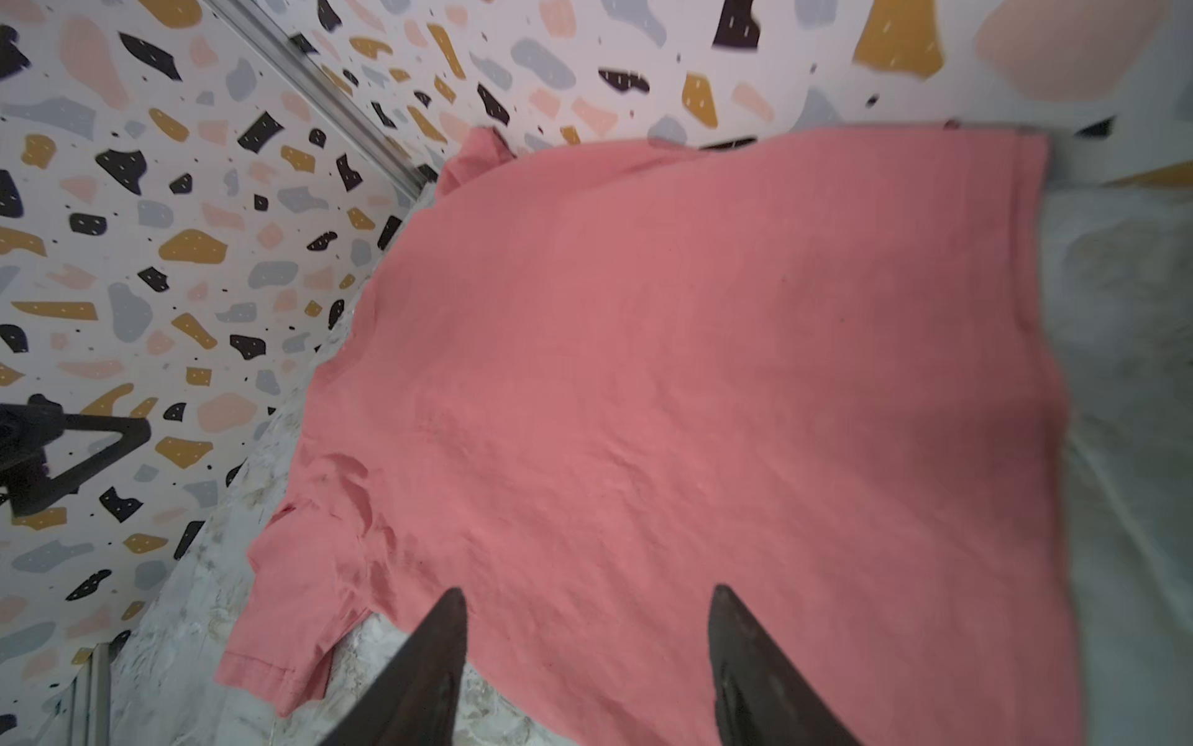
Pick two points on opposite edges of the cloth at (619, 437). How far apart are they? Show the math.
Real size ≈ 60.8 cm
Endpoints: (301, 437), (1060, 437)
Apparent size = 1060 - 301 = 759 px
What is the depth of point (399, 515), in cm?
35.7
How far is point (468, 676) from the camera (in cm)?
25.9
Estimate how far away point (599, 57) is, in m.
0.315
